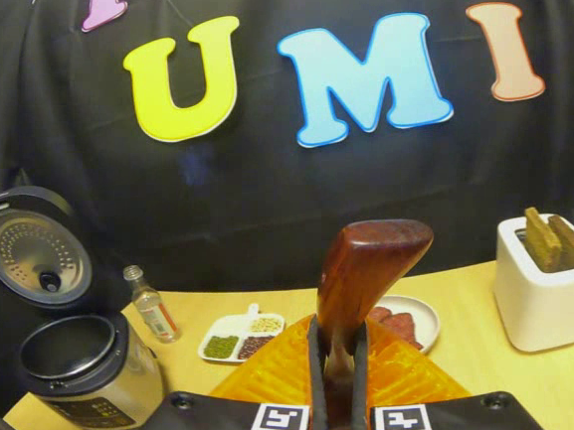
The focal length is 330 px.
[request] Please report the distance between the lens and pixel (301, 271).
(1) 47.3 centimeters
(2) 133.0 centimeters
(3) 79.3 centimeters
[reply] (3)
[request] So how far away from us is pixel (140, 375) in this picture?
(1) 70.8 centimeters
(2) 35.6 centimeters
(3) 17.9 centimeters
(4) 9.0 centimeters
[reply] (2)
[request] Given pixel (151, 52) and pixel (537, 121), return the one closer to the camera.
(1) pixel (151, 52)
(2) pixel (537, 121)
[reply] (2)
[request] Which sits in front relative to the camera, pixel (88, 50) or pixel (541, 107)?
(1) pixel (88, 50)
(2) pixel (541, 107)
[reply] (2)
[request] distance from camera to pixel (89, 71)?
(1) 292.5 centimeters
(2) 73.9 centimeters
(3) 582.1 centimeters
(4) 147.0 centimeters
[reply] (2)
